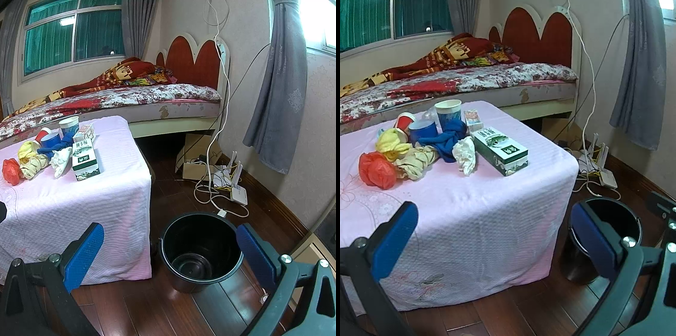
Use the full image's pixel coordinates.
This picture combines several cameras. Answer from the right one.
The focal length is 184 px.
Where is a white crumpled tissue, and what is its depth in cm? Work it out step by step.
Location: (465, 153)
Endpoints: (456, 161), (476, 152)
Apparent size = √((476 − 456)² + (161 − 152)²) = 22 px
Actual size ≈ 4.1 cm
Depth = focal length × actual size / apparent size = 184 × 4.1 / 22 = 34.3 cm
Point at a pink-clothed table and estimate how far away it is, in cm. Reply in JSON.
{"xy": [468, 201], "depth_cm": 27.5}
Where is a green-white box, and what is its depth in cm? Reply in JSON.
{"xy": [501, 150], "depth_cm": 32.6}
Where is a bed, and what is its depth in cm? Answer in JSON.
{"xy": [444, 87], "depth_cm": 76.2}
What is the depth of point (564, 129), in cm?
120.6
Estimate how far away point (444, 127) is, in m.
0.456
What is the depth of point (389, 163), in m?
0.297
